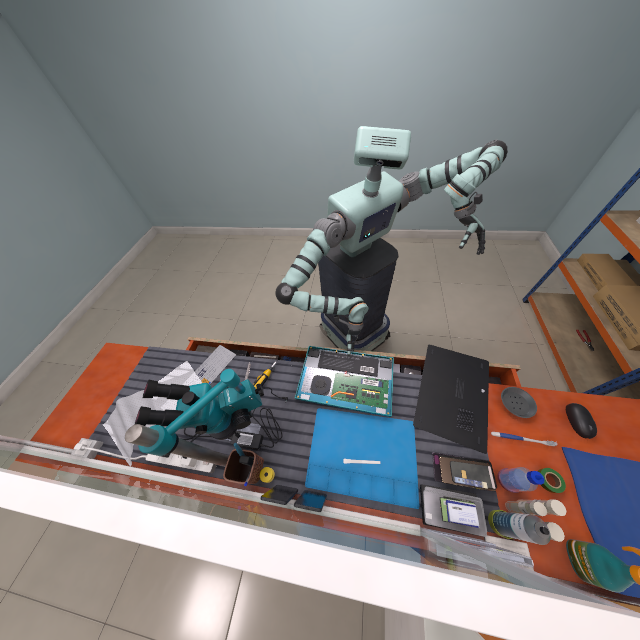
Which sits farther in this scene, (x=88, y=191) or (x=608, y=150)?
(x=88, y=191)

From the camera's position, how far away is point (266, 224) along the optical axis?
9.287ft

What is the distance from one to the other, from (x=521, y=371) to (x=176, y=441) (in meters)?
2.086

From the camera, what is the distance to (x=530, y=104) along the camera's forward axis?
169.9 cm

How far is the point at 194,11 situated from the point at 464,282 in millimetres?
2830

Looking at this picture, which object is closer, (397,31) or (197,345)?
(197,345)

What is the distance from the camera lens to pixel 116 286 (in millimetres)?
2618

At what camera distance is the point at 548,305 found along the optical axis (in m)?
1.871

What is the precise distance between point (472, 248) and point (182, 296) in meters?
3.016

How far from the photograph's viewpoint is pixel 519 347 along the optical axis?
1793 mm

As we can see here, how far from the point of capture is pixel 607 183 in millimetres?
1806

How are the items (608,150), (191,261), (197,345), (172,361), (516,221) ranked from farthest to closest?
(191,261) → (516,221) → (608,150) → (197,345) → (172,361)

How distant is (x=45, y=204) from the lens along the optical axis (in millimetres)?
2067

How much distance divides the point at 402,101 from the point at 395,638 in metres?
2.947

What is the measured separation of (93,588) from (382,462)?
1.690 metres

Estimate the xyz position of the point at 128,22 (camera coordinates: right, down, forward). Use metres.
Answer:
(-1.344, -2.087, 1.682)

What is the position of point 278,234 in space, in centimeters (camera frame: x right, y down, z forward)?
(-50.2, -103.5, 290.1)

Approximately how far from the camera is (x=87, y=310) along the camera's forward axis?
2.434m

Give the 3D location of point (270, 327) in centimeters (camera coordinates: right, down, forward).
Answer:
(-43.5, 6.6, 210.6)

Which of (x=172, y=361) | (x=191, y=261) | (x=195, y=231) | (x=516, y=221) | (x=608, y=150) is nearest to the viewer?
(x=172, y=361)

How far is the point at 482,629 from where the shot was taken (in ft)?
0.503

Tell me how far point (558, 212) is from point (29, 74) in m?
4.653
